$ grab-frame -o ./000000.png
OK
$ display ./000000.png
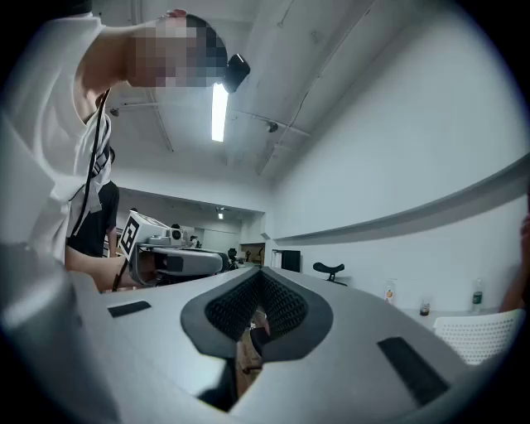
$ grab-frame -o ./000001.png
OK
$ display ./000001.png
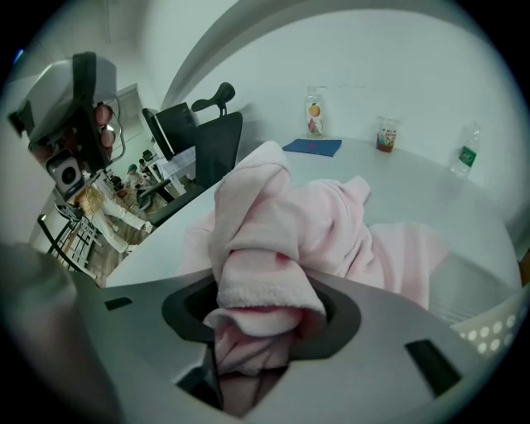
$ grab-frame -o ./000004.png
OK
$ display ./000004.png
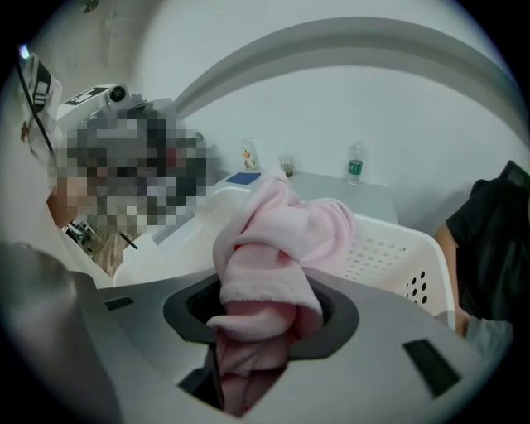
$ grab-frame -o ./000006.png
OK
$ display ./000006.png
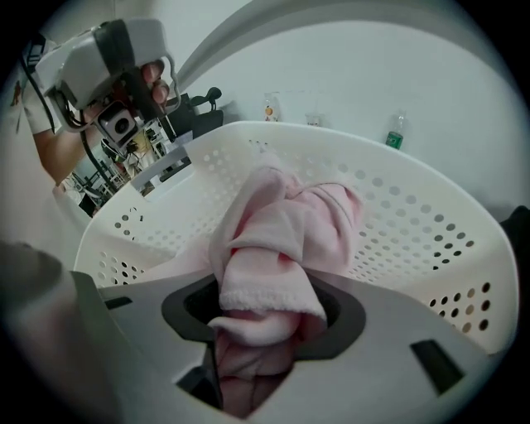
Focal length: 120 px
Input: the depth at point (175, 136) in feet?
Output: 4 feet
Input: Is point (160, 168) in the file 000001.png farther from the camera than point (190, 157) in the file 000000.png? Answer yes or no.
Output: no
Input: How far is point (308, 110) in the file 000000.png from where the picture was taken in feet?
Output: 5 feet
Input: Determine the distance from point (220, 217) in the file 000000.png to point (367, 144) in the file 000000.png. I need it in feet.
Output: 16 feet
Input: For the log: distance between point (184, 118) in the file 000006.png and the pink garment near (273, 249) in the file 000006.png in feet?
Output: 6 feet
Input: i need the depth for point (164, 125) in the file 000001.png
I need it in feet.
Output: 3 feet
